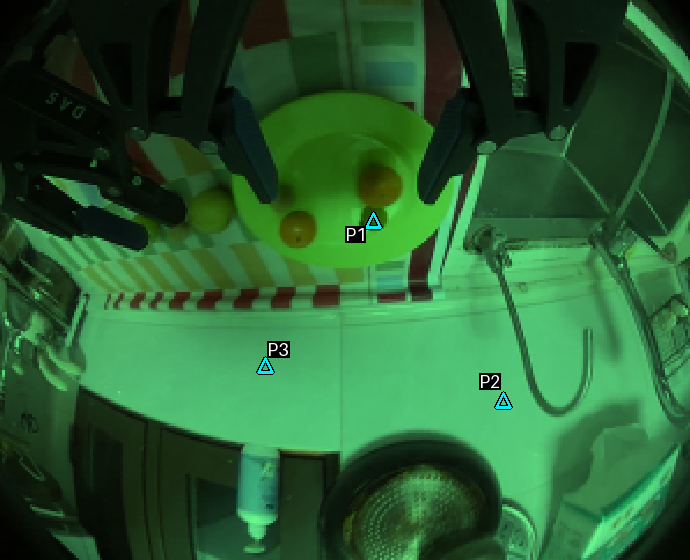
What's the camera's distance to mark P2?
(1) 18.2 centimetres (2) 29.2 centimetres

(2)

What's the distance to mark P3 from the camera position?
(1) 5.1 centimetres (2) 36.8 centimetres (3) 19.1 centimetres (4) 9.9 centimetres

(2)

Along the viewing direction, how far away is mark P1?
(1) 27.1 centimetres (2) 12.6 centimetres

(1)

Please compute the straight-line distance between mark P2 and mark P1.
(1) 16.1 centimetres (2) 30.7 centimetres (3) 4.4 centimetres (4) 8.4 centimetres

(2)

